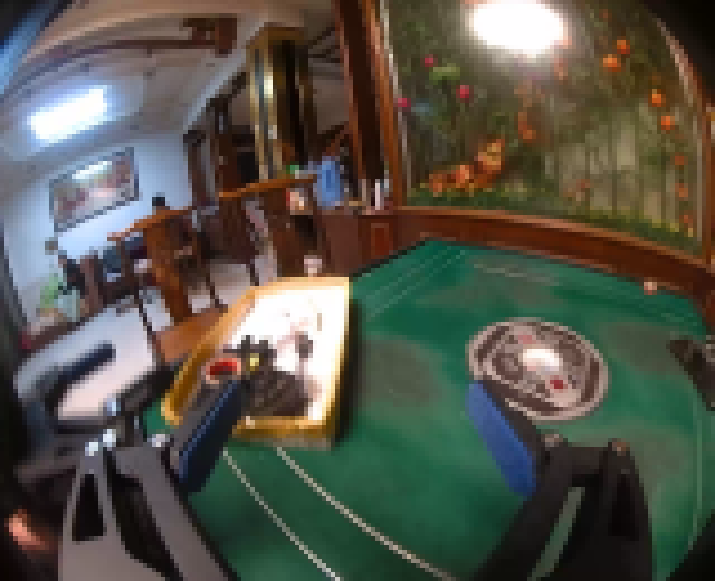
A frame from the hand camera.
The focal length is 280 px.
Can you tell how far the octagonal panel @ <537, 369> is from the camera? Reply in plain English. Its depth is about 263 millimetres.
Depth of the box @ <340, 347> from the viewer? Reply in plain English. Its depth is about 279 millimetres.
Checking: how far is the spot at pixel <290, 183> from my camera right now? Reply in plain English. It's 1138 millimetres away.
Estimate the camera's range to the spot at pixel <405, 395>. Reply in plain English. That's 270 millimetres.
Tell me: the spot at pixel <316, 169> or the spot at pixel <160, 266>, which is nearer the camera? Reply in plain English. It looks like the spot at pixel <160, 266> is nearer.
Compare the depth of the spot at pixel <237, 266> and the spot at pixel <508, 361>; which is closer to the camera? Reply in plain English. The spot at pixel <508, 361> is nearer.
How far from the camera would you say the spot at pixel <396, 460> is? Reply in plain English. Close to 200 millimetres.
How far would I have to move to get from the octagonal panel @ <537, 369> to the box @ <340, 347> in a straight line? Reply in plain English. Around 231 millimetres.
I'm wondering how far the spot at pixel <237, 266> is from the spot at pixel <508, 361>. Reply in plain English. 3895 millimetres or so.
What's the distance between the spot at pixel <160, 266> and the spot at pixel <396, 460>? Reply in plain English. 1257 millimetres
